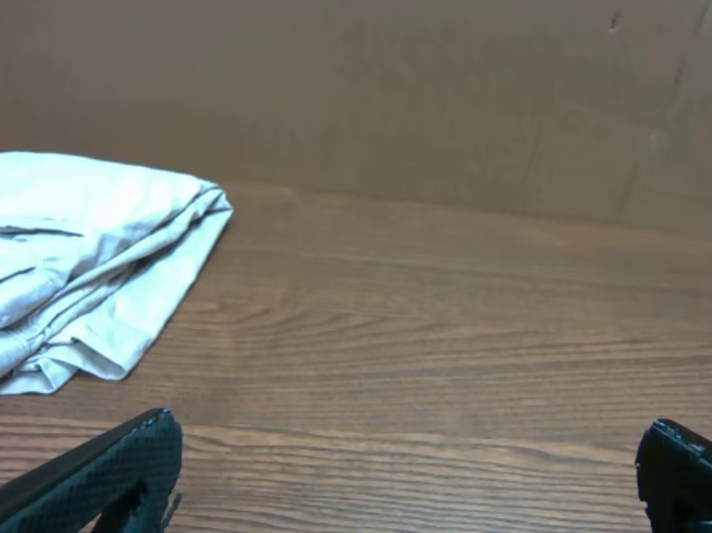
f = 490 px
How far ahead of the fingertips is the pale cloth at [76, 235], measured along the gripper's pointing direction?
251 mm
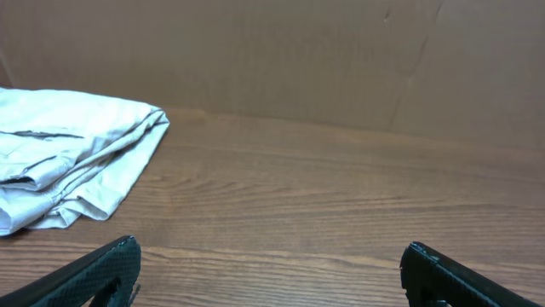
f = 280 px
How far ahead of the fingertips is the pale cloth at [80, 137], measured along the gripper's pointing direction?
254 mm
